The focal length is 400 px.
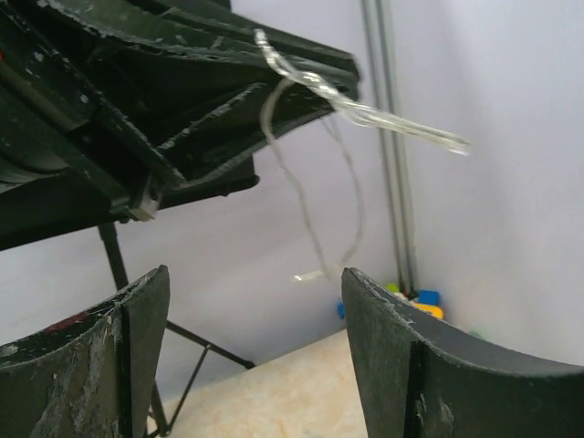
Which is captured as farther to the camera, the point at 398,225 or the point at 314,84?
the point at 398,225

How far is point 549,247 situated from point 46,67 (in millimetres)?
520

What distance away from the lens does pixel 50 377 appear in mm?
61

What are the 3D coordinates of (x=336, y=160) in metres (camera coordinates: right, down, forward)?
(0.074, -0.100, 0.679)

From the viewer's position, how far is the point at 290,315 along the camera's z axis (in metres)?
0.789

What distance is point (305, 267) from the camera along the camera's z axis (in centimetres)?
75.4

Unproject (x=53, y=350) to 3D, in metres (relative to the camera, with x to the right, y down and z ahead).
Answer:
(-0.044, 0.024, 0.069)

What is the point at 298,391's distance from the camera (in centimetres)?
67.4

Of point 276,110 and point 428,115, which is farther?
point 428,115

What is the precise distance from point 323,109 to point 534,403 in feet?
0.397

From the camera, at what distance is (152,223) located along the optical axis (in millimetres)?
610

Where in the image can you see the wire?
(353, 109)

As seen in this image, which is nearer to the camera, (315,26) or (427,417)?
(427,417)

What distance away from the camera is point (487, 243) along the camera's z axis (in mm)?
573

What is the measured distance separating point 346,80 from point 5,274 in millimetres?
638

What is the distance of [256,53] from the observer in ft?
0.440

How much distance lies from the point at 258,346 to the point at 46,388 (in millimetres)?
765

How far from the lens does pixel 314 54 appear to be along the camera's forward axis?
0.143 m
